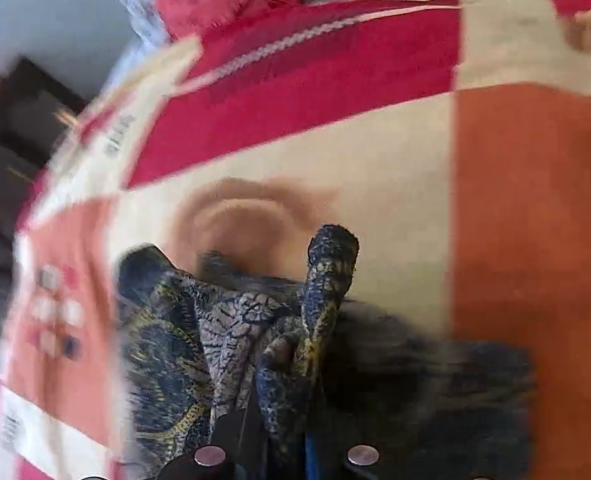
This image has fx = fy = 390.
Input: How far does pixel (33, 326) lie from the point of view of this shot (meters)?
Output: roughly 0.401 meters
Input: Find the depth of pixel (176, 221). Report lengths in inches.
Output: roughly 10.4 inches
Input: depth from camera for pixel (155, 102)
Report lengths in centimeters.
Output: roughly 37.3 centimeters
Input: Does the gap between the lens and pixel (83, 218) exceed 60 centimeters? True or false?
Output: false
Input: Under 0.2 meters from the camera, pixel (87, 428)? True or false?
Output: false
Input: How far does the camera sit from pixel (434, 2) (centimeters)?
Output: roughly 22.8 centimeters
